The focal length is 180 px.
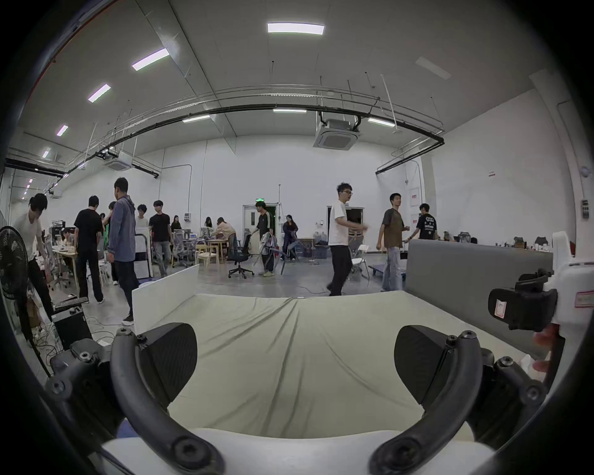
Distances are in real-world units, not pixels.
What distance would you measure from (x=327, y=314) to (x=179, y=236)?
4830 mm

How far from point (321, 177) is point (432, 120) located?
5.188 meters

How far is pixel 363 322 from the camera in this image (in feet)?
3.261

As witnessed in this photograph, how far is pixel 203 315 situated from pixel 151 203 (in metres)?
8.745

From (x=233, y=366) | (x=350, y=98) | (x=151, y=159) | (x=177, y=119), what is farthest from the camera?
(x=151, y=159)

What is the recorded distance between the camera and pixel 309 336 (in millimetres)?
862

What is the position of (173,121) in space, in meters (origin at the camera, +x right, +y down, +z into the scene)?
(-2.940, -2.793, 2.874)

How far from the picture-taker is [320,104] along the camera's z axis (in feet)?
14.993

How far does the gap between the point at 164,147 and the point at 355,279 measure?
1006.8 centimetres

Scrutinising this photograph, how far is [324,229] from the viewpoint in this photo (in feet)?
23.824

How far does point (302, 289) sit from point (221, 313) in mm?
2205

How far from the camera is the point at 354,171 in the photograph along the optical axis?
23.700ft

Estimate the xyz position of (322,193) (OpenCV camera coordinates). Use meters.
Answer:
(1.079, -1.899, 7.204)

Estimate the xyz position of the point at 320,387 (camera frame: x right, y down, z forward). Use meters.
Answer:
(0.085, 0.559, 0.500)

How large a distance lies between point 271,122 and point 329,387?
7.642 meters

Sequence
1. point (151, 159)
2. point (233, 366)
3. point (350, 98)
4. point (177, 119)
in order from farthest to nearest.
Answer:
1. point (151, 159)
2. point (350, 98)
3. point (177, 119)
4. point (233, 366)

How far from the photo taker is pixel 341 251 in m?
2.392

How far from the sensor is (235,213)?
7000mm

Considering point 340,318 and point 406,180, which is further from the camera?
point 406,180

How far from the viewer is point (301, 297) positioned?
4.774 feet

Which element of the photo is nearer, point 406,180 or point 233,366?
point 233,366

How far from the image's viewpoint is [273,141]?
6971mm

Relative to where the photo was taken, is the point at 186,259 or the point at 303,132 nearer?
the point at 186,259
